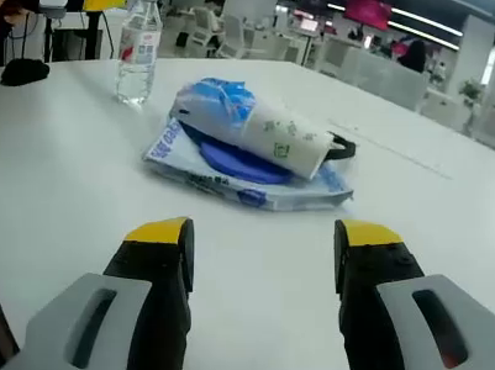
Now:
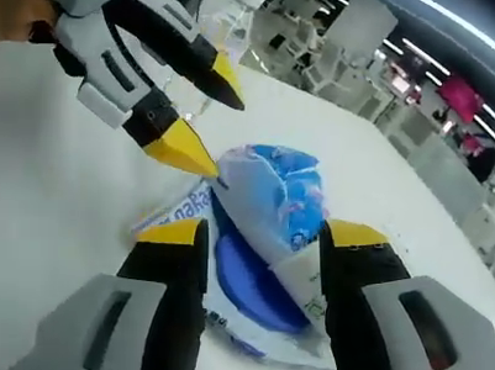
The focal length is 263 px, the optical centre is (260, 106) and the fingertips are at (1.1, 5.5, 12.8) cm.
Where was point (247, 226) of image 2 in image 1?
[213, 128]
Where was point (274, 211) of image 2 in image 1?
[224, 108]
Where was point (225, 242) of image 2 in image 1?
[204, 146]
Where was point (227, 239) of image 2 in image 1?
[205, 144]
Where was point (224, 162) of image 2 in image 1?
[178, 101]
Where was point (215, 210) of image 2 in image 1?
[187, 131]
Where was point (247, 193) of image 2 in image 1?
[203, 107]
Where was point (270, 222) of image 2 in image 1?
[226, 118]
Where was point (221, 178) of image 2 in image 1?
[181, 109]
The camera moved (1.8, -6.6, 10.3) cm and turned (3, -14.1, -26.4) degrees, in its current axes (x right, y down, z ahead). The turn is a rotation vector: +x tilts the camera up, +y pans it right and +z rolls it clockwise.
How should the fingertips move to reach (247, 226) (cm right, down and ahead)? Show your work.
Match in image 1: (213, 128)
Lens distortion: too large to triangulate
Depth ≈ 19.3 cm
Right of the camera ≈ -1.0 cm
Down from the camera ≈ 9.5 cm
Offset = (right, down, depth) − fingertips = (-1.0, 9.5, 19.3) − (1.1, 5.5, 12.8) = (-2.1, 4.0, 6.5) cm
Between the fingers? no
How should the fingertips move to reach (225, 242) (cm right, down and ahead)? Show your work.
Match in image 1: (204, 146)
Lens distortion: too large to triangulate
Depth ≈ 18.6 cm
Right of the camera ≈ -2.8 cm
Down from the camera ≈ 10.7 cm
Offset = (right, down, depth) − fingertips = (-2.8, 10.7, 18.6) − (1.1, 5.5, 12.8) = (-3.9, 5.2, 5.8) cm
Between the fingers? no
